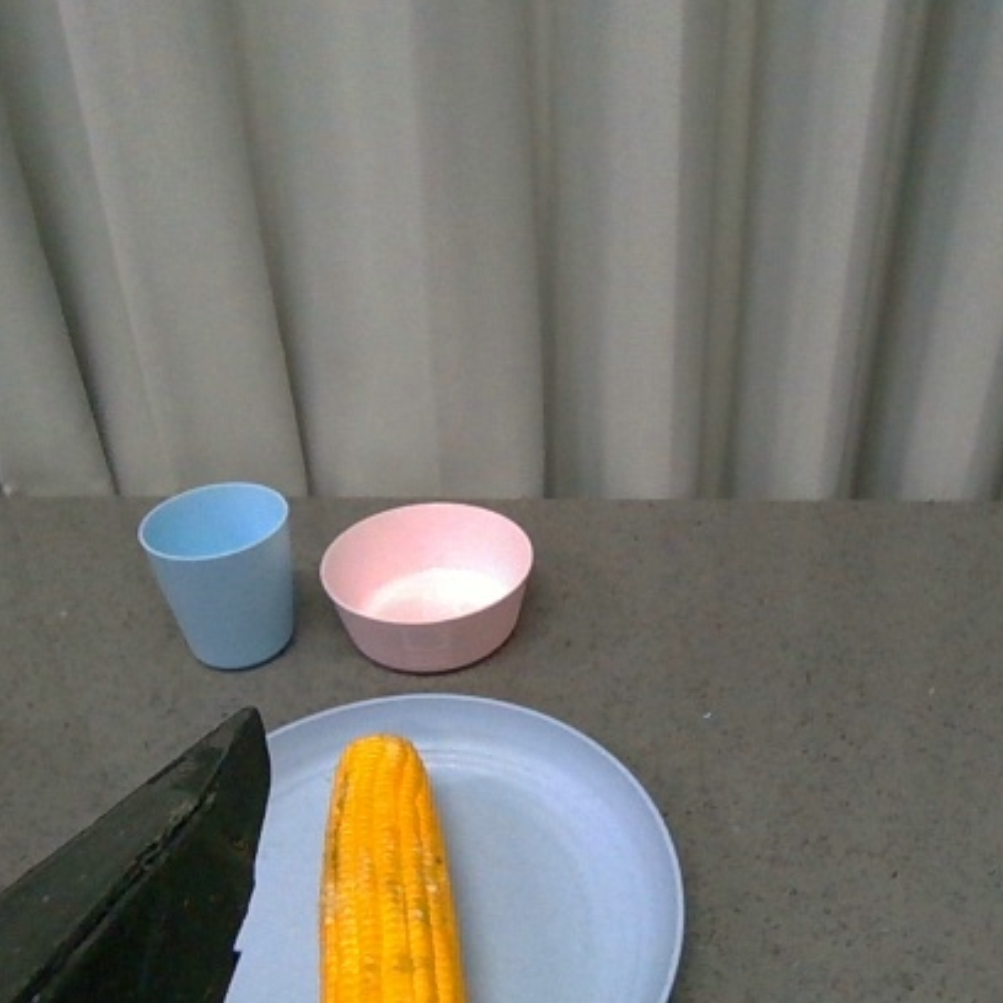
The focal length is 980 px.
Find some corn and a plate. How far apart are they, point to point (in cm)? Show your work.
Corn: pixel (392, 994), depth ≈ 32.1 cm
Plate: pixel (556, 834), depth ≈ 43.3 cm
Difference in the image plane ≈ 5.5 cm
Depth difference = 43.3 - 32.1 = 11.2 cm
Total distance = √(difference in the image plane² + depth difference²) = √(5.5² + 11.2²) = 12.5 cm
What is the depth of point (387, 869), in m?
0.365
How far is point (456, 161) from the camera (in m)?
0.584
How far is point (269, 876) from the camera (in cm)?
41.7
